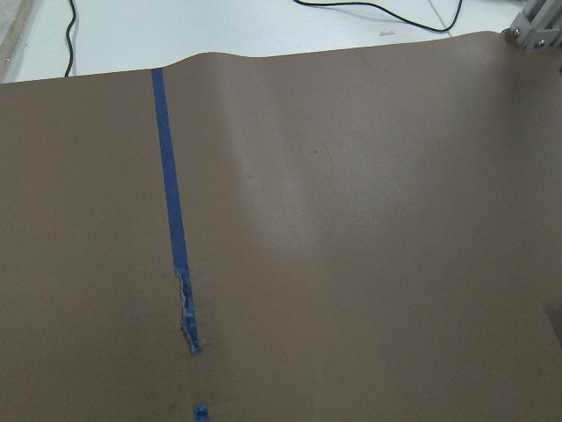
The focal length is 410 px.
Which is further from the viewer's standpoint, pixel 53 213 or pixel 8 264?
pixel 53 213

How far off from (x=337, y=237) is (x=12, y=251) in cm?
23.2

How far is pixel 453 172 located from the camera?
347 mm

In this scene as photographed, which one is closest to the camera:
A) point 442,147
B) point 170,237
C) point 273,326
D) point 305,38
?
point 273,326

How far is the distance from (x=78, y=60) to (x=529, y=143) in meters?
0.515

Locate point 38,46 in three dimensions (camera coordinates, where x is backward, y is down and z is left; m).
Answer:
(-0.514, -0.211, 0.307)

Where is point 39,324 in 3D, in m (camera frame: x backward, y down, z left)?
(-0.264, 0.072, 0.157)

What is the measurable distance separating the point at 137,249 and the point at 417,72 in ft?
1.006

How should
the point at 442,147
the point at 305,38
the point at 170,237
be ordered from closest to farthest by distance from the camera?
the point at 170,237
the point at 442,147
the point at 305,38

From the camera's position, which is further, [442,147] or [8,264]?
[442,147]

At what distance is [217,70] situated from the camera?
37.8cm

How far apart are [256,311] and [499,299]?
176mm

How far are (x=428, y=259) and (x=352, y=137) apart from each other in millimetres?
122

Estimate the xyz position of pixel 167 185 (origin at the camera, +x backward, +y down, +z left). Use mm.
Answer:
(-320, -22, 89)

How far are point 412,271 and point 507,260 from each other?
7.8cm

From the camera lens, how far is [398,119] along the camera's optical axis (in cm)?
37.0

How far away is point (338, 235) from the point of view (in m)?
0.311

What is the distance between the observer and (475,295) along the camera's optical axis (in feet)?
0.972

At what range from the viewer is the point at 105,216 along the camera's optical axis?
30.3cm

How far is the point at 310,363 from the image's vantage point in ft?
0.873

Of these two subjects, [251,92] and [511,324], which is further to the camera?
[251,92]

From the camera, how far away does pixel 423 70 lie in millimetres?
402

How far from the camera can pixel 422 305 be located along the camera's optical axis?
11.41 inches
